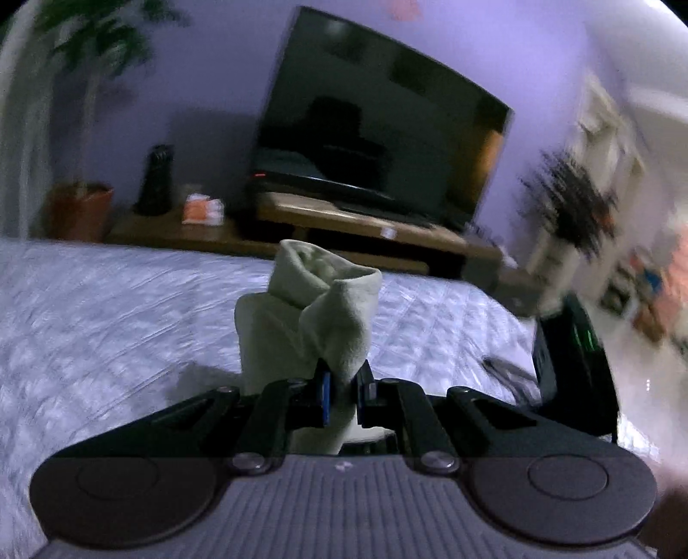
What's the range from the camera to point [380, 536] (metres)? around 0.040m
Estimate depth: point [290, 158]. I need it in metres. around 1.020m
Camera distance of point [467, 215] (metres)? around 1.456m
What is the Euclidean distance between point [290, 158] and point [598, 289] (metres)? around 3.974m
